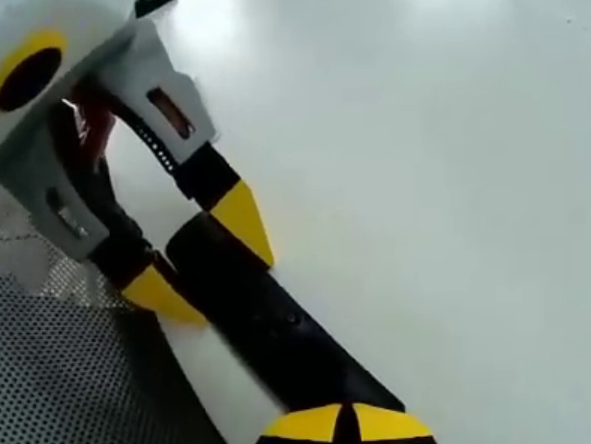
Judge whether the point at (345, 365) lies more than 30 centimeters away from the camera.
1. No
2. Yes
1
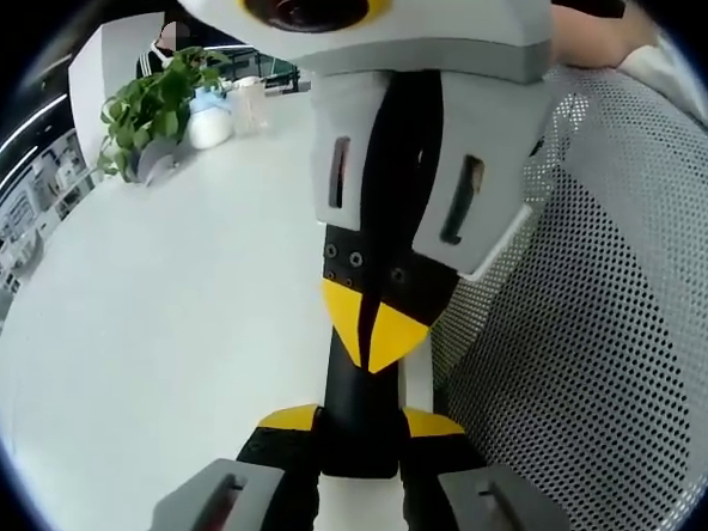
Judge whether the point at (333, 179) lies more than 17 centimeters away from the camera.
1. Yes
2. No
2
